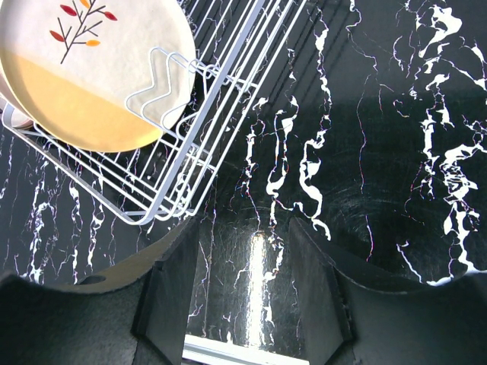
> What distance is the rack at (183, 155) from the robot's fingertips? Spell it out.
Fourteen centimetres
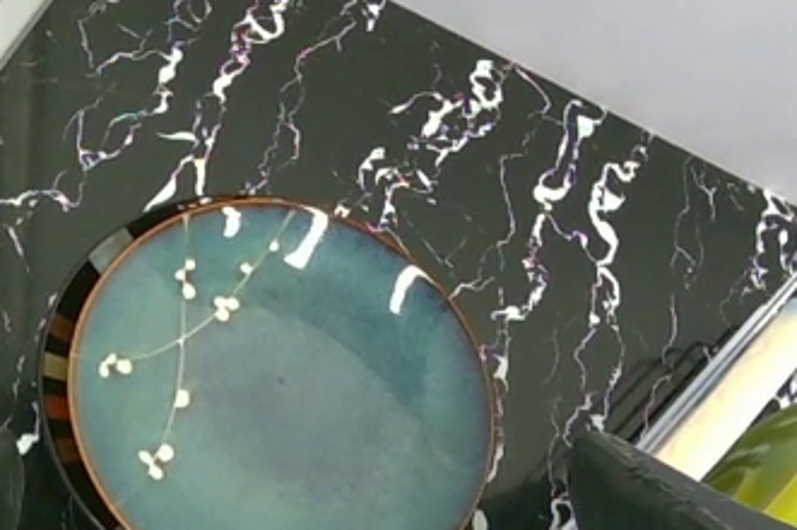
> What distance is the teal plate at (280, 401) from the robot's fingertips? Spell it out.
Thirty-three centimetres
